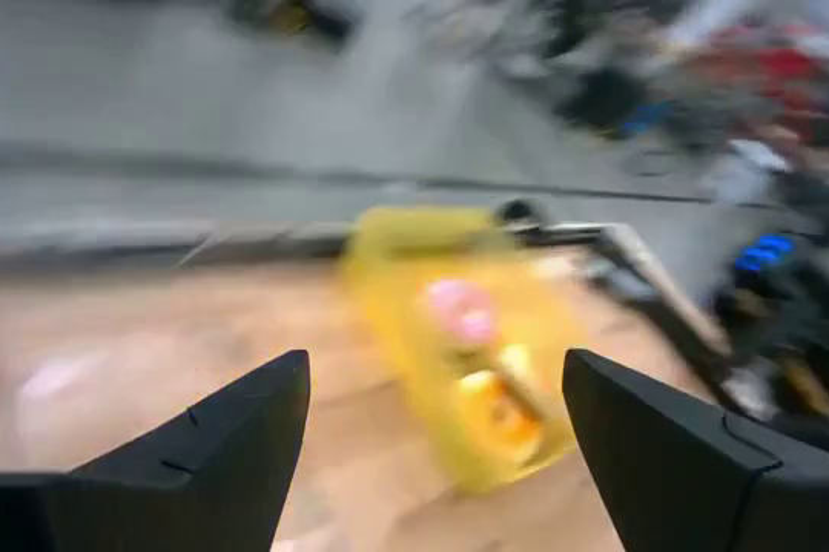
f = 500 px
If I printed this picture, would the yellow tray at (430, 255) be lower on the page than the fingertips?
No.
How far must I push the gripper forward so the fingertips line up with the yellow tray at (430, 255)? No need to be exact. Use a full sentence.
Projected onto the approach axis, the distance from the fingertips to the yellow tray at (430, 255) comes to 42 centimeters.
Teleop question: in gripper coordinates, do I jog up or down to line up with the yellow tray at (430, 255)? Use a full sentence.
For pointing at the yellow tray at (430, 255), the required vertical shift in the tool frame is down.
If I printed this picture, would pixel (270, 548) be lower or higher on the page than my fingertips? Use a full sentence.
Pixel (270, 548) is lower in the picture.
